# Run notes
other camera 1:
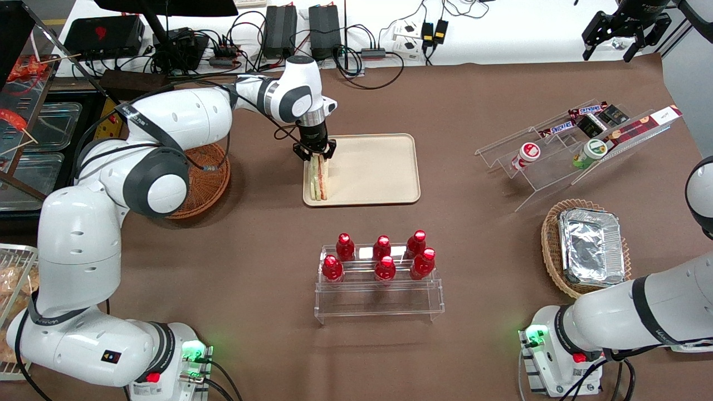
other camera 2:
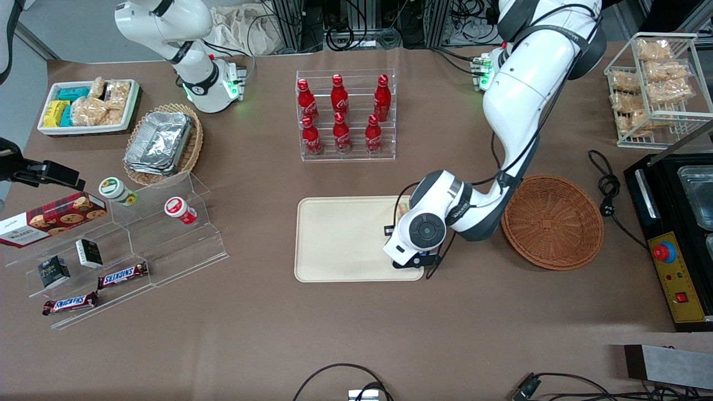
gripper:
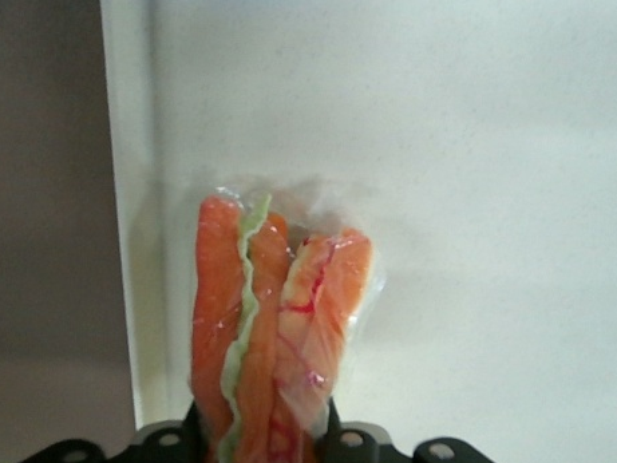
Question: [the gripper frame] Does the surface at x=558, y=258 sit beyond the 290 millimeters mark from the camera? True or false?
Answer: false

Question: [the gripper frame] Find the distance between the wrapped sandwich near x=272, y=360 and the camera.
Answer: Somewhere near 119 millimeters.

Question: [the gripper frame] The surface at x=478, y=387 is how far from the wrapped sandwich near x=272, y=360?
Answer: Just about 127 millimeters.

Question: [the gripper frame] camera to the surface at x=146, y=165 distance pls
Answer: 171 millimeters.

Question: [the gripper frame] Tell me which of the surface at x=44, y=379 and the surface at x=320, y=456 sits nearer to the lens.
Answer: Should be the surface at x=320, y=456.

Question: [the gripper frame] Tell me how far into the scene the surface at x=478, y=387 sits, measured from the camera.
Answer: Roughly 213 millimeters from the viewpoint.

